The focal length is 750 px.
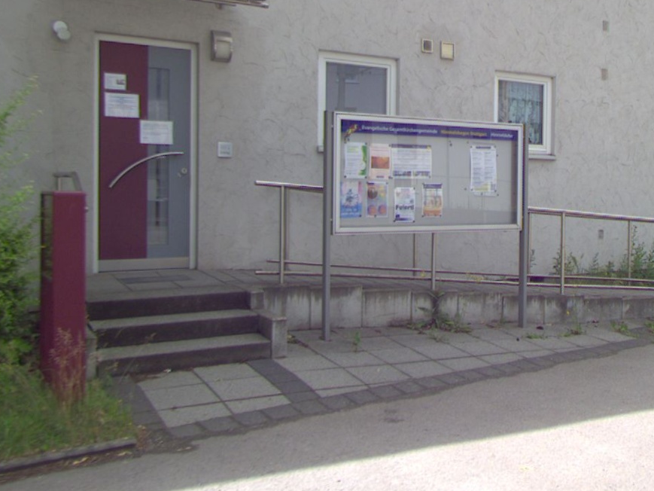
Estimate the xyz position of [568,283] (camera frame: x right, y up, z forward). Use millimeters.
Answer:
(2920, -445, 8783)

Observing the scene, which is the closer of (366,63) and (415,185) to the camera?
(415,185)

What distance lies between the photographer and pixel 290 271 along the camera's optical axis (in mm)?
7792

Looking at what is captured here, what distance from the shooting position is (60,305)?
4386mm

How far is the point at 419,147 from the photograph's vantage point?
667 cm

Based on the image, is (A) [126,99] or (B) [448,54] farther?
(B) [448,54]

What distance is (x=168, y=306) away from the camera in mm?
6042

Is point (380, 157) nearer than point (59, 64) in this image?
Yes

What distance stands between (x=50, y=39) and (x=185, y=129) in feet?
4.59

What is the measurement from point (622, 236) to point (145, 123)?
254 inches

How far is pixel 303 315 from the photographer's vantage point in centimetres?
665

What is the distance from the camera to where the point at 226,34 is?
7.45 metres

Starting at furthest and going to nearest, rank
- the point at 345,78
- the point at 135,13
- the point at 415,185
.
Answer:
the point at 345,78 → the point at 135,13 → the point at 415,185

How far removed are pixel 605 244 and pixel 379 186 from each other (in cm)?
476

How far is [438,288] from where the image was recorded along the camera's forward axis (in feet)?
23.2

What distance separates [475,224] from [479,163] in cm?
56

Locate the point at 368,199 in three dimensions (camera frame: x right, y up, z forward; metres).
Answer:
(0.36, 0.39, 6.44)

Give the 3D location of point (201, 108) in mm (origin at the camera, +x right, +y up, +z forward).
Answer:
(-1205, 1288, 7452)

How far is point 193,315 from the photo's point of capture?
19.3 ft

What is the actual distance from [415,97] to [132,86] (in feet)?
10.1

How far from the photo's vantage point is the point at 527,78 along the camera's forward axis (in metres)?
9.20

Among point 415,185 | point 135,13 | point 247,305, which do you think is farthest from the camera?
point 135,13

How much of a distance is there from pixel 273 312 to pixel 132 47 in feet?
9.26
